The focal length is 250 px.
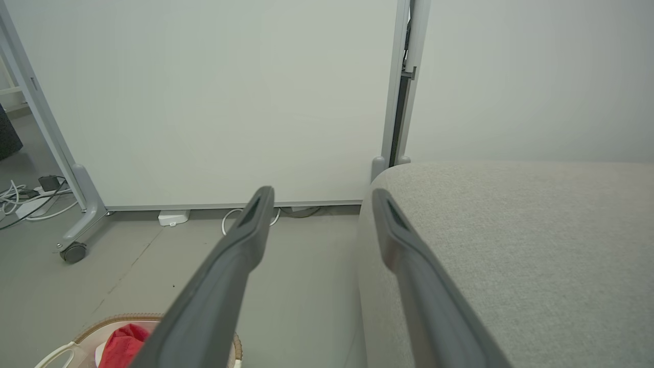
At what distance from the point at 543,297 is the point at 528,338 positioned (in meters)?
0.047

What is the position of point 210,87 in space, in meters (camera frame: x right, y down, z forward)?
(-0.304, -0.254, 0.656)

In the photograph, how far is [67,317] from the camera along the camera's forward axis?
57.1 cm

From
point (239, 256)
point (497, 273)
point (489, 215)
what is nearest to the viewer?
point (239, 256)

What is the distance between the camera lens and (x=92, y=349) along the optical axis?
39.9 cm

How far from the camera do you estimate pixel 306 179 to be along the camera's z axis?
80.8cm

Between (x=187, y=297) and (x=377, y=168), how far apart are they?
0.761 m

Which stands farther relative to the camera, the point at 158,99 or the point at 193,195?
the point at 193,195

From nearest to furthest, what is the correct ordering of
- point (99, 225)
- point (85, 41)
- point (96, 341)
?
point (96, 341) < point (85, 41) < point (99, 225)

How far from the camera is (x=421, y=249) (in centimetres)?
7.5

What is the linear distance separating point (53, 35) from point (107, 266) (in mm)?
634

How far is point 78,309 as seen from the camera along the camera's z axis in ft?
1.928

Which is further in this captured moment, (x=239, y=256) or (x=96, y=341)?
(x=96, y=341)

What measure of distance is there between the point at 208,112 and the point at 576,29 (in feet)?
3.251

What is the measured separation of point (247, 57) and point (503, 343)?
0.708 metres

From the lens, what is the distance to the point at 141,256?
29.23 inches

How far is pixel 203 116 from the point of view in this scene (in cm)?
69.6

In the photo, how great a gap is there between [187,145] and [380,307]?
2.280 ft

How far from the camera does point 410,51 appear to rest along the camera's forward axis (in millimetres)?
629

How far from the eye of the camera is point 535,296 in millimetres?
220

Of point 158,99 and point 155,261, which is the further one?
point 155,261

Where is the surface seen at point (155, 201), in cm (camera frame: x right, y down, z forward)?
(-57.6, 6.3, 83.5)

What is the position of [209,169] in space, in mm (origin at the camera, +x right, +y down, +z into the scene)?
(-363, -42, 781)
